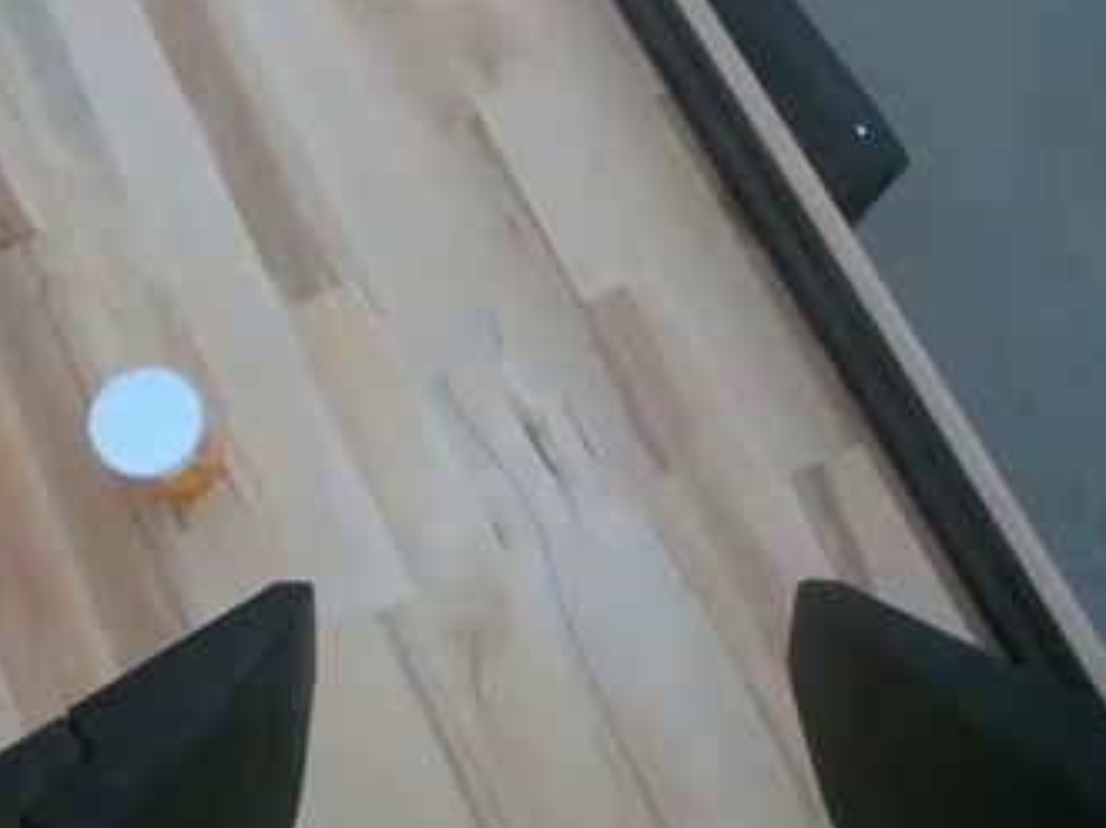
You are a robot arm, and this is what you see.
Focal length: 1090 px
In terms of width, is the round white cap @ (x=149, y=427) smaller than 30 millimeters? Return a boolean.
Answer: false
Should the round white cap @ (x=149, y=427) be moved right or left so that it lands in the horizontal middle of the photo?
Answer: right
